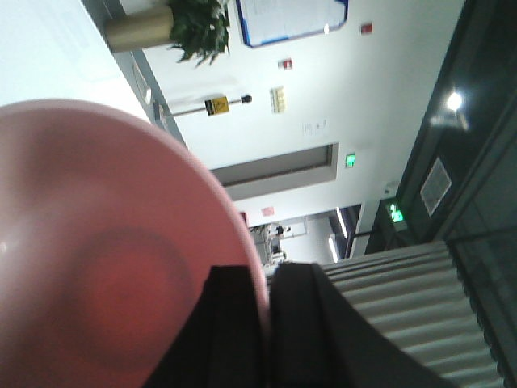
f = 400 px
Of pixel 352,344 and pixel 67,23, pixel 352,344 is higher.
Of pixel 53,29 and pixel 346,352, pixel 53,29 is lower.
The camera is 20.0 centimetres above the table.
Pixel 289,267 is 20.3 centimetres above the table.
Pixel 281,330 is 19.8 centimetres above the table.
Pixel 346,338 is 21.0 centimetres above the table.
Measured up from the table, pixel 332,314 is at 20.9 centimetres.
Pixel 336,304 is 21.1 centimetres above the table.
